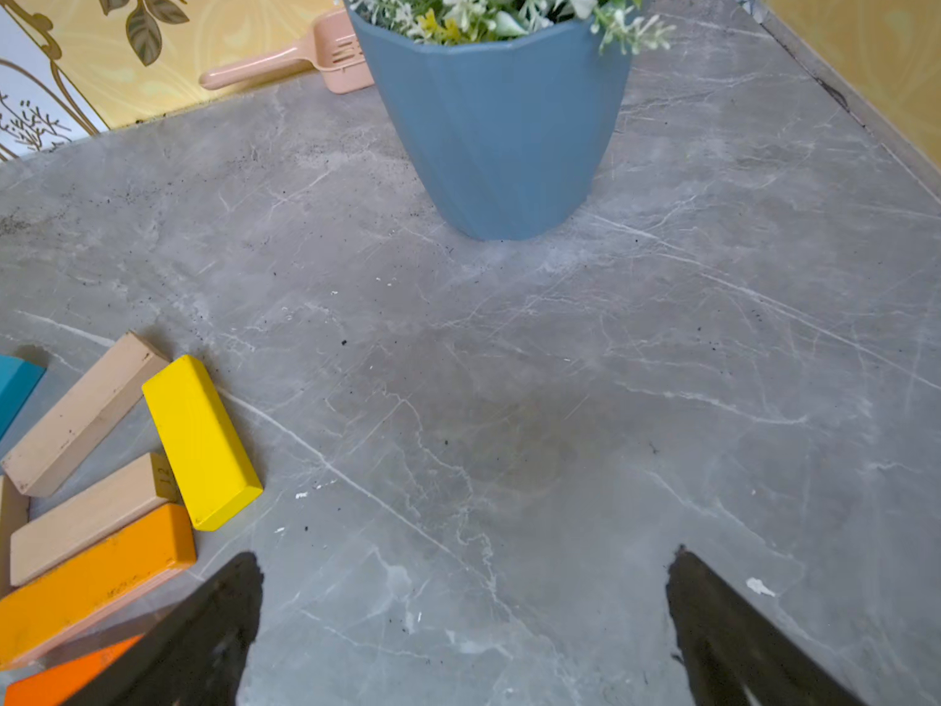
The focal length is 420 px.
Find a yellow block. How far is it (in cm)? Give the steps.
Position in the image: (198, 440)
Opposite edges: (163, 370), (233, 516)
Apparent size = sqrt((233 - 163)^2 + (516 - 370)^2) = 162 px
Real size: about 9.2 cm
Depth = focal length * real size / apparent size = 420 * 9.2 / 162 = 23.9 cm
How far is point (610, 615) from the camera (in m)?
0.177
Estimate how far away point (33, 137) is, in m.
0.398
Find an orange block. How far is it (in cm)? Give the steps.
Position in the image: (92, 584)
Opposite edges: (73, 558), (106, 616)
Apparent size = sqrt((106 - 73)^2 + (616 - 558)^2) = 67 px
Real size: about 3.3 cm
Depth = focal length * real size / apparent size = 420 * 3.3 / 67 = 20.7 cm
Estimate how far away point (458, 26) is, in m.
0.155
